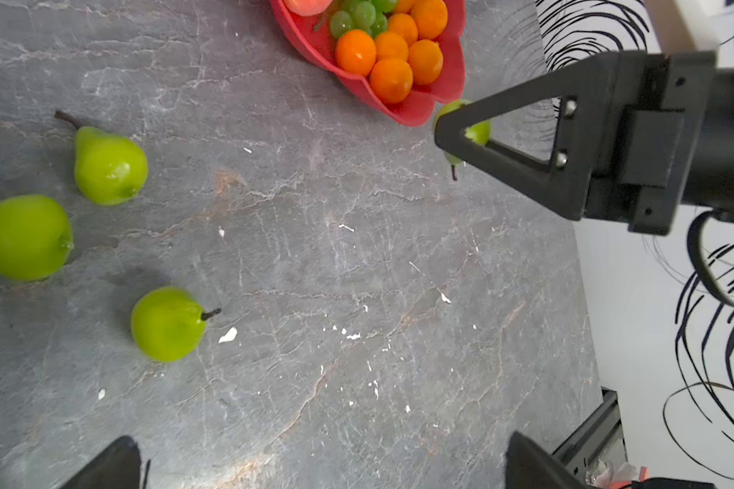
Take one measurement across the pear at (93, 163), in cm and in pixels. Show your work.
Real size ≈ 2.6 cm
Opposite edges: (82, 192), (106, 131)
Apparent size = √((106 − 82)² + (192 − 131)²) = 66 px
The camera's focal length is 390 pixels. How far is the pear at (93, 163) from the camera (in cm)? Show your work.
Depth = focal length × real size / apparent size = 390 × 2.6 / 66 = 15.4 cm
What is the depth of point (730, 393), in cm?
55.3
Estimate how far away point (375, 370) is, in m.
0.289
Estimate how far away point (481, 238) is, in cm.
43.0
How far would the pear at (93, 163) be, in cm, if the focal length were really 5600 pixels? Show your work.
Depth = focal length × real size / apparent size = 5600 × 2.6 / 66 = 220.6 cm
